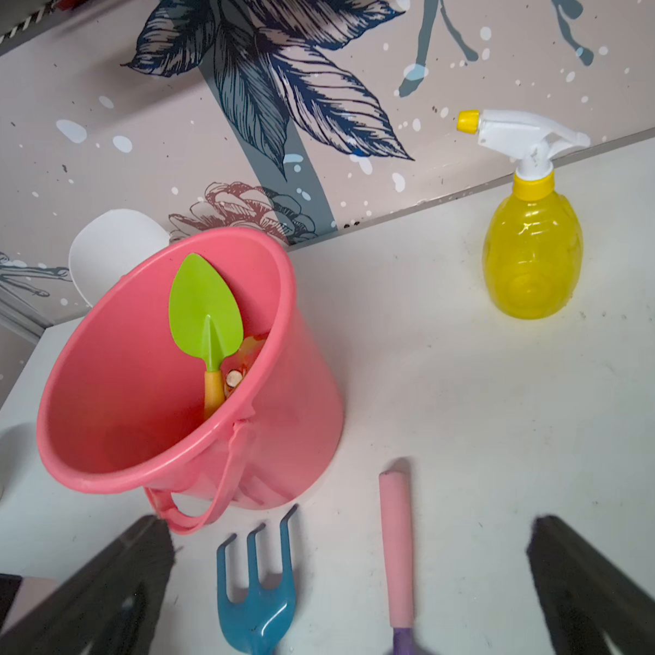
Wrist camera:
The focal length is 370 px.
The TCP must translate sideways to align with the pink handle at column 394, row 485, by 35 millimetres to the right.
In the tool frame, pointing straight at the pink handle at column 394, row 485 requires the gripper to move down.
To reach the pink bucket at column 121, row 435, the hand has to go left.
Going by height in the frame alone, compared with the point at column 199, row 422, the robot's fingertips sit lower.
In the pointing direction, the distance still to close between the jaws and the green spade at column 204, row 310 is 271 millimetres.
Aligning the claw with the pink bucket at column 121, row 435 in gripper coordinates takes 192 millimetres to the left and 125 millimetres down.
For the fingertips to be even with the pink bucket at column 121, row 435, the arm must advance 170 millimetres.
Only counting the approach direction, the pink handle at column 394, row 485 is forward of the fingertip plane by 159 millimetres.
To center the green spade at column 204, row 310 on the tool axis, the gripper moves 149 millimetres to the left and 65 millimetres down.
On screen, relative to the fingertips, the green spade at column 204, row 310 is higher.
